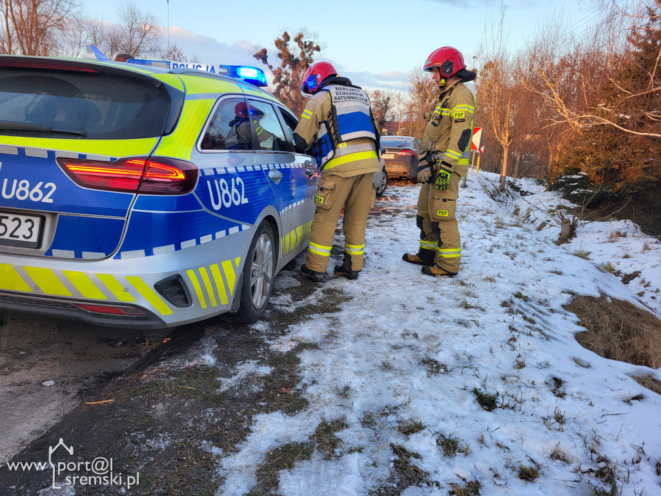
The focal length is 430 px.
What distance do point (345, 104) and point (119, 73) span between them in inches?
85.2

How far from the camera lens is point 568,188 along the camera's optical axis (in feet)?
43.6

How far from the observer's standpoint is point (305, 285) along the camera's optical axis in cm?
436

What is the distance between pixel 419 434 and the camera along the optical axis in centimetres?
217

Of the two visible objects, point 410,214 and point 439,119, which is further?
point 410,214

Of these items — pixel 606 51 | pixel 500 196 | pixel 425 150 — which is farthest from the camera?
pixel 500 196

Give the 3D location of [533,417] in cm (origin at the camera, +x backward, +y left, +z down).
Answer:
(-236, -112, 93)

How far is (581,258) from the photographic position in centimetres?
671

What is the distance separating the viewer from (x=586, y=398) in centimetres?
255

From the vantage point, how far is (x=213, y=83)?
9.51 ft

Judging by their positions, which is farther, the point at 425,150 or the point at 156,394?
the point at 425,150

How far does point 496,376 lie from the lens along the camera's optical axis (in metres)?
2.79

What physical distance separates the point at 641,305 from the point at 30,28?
82.2 ft

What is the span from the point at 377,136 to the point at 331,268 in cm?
157

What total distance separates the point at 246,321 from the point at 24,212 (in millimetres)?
1579

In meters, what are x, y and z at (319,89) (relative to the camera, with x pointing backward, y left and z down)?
(-4.12, 0.10, -1.53)

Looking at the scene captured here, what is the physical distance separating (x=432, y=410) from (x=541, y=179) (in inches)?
838

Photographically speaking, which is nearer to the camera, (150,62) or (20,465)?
(20,465)

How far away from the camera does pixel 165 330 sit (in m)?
3.02

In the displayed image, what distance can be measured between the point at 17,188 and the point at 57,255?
354 mm

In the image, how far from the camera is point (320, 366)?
277 centimetres

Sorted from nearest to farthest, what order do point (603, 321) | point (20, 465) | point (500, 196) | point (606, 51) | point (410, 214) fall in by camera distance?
point (20, 465), point (603, 321), point (410, 214), point (606, 51), point (500, 196)

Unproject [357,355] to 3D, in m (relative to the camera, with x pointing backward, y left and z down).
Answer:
(-2.95, -0.18, 0.74)
